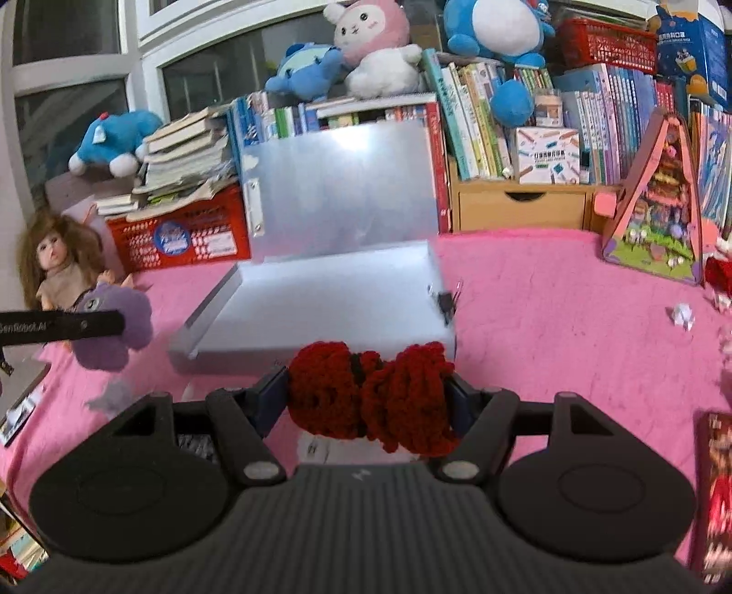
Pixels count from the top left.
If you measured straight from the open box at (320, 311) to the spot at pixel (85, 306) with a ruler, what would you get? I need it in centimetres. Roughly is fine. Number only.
27
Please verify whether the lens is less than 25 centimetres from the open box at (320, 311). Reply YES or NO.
NO
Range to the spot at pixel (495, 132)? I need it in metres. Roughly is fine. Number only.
0.53
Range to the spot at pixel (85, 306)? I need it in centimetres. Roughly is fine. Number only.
20
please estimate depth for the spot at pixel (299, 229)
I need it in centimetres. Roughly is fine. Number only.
56
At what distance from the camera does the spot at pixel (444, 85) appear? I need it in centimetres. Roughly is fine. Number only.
49
